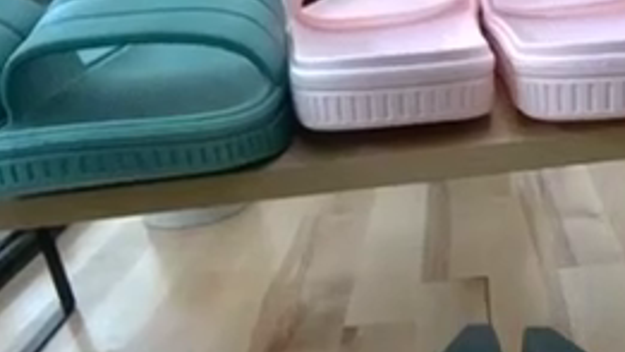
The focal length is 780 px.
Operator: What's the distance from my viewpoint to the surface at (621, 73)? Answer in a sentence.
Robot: From the viewpoint of this photo, the surface at (621, 73) is 26.6 cm away.
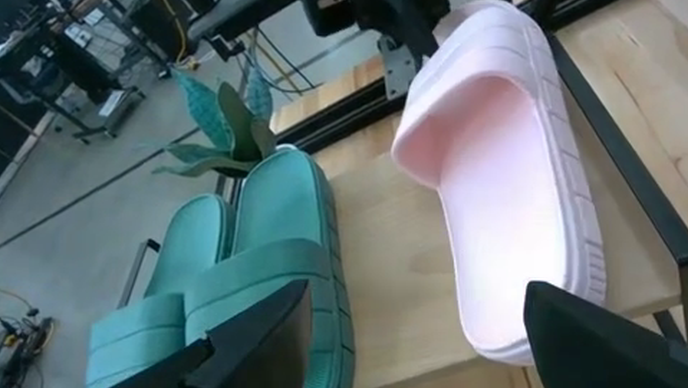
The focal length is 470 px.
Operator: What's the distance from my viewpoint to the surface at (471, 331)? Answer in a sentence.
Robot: From the viewpoint of this photo, the surface at (471, 331) is 22.8 cm away.
